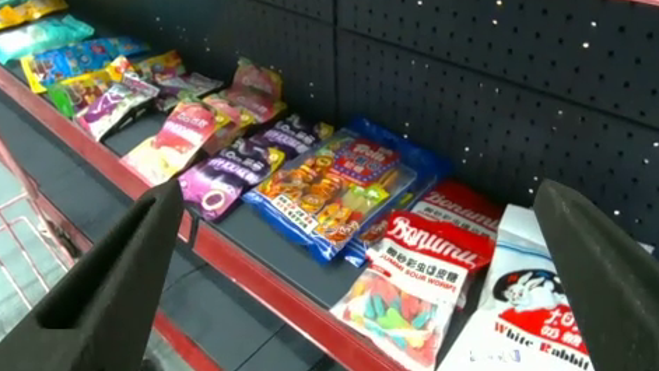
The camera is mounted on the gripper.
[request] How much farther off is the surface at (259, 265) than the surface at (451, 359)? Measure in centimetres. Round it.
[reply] 11 centimeters
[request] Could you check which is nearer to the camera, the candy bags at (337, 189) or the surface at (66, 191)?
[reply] the candy bags at (337, 189)
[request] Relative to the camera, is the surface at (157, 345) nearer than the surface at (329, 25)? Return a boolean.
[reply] false
